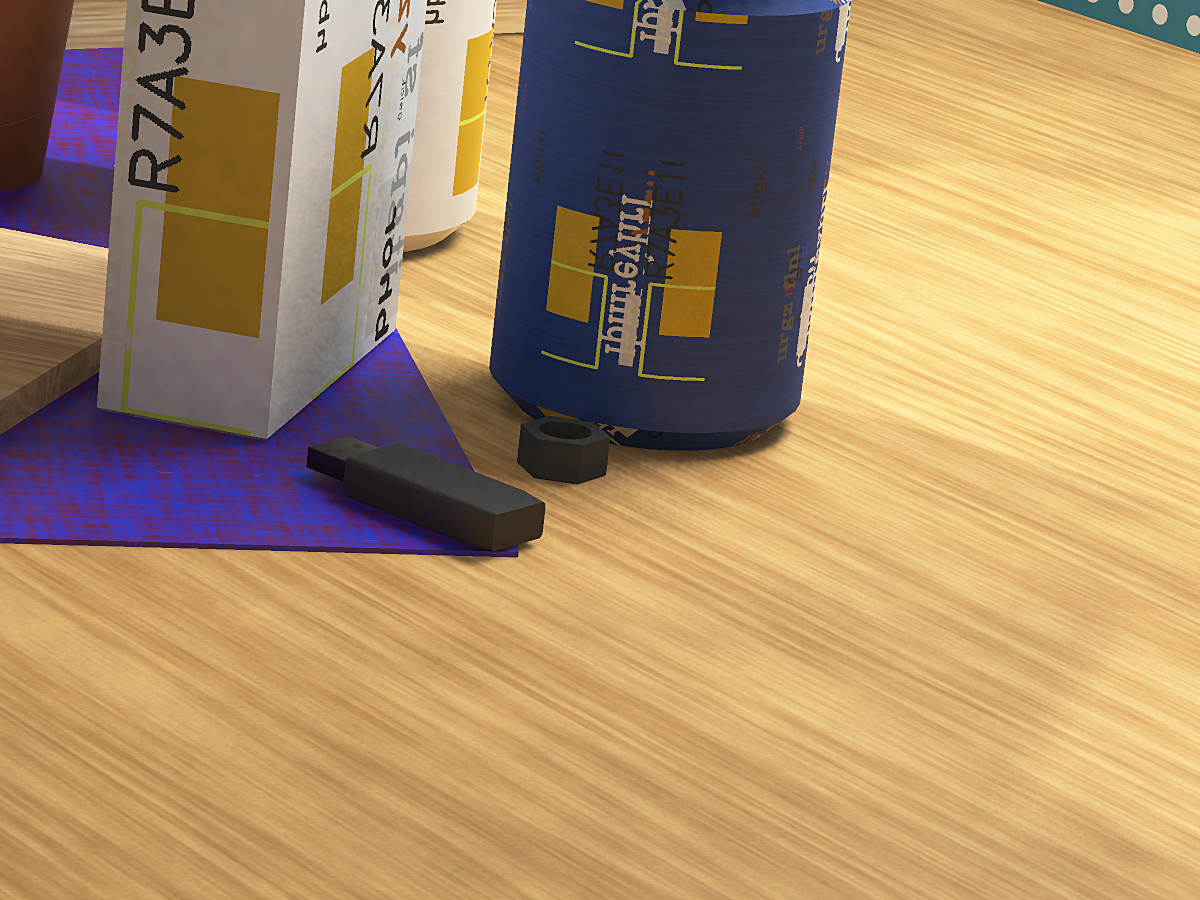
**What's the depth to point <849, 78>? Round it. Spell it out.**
One hundred twenty-five centimetres

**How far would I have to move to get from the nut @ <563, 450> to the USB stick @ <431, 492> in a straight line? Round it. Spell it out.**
Five centimetres

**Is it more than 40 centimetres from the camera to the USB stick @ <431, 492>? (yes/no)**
Yes

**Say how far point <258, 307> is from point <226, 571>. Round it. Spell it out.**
Eight centimetres

